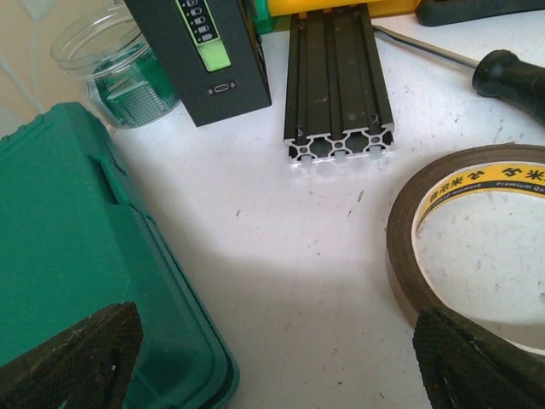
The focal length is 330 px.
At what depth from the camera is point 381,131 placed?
17.7 centimetres

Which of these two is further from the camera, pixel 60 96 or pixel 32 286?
pixel 60 96

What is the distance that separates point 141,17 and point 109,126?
0.118 metres

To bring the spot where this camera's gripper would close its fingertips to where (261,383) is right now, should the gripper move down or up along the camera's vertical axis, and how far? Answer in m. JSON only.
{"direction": "down", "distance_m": 0.038}

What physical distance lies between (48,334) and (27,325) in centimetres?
1.3

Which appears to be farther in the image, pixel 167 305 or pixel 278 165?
pixel 278 165

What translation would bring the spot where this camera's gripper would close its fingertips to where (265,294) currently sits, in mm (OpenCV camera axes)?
(-7, 7, 63)

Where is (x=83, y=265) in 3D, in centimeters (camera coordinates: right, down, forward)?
(-8.1, 2.4, 13.8)

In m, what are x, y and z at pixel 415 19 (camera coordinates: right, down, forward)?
(0.108, -0.148, 0.257)

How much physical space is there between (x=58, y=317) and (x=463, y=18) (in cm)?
30.2

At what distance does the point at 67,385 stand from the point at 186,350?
0.046 metres

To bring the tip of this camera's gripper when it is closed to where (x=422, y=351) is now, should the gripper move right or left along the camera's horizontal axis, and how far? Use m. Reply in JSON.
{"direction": "right", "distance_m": 0.039}

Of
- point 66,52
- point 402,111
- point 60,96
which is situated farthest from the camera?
point 60,96

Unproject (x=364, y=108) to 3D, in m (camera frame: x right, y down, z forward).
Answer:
(0.048, -0.056, 0.186)

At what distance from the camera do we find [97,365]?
0.247 ft

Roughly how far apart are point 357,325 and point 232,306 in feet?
0.192

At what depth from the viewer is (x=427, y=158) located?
0.178m

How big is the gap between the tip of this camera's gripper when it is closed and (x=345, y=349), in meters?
0.054

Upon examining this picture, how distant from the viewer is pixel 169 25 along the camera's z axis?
19.1 centimetres

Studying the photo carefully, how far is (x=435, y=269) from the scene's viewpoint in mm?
144

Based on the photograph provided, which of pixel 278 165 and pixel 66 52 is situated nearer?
pixel 278 165

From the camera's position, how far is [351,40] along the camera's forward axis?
0.763 ft

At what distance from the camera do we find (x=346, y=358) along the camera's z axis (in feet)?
0.437

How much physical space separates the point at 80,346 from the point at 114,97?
8.90 inches

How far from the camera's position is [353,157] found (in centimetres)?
19.2

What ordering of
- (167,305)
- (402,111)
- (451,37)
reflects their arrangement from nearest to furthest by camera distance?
(167,305), (402,111), (451,37)

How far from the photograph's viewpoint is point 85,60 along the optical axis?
9.14 inches
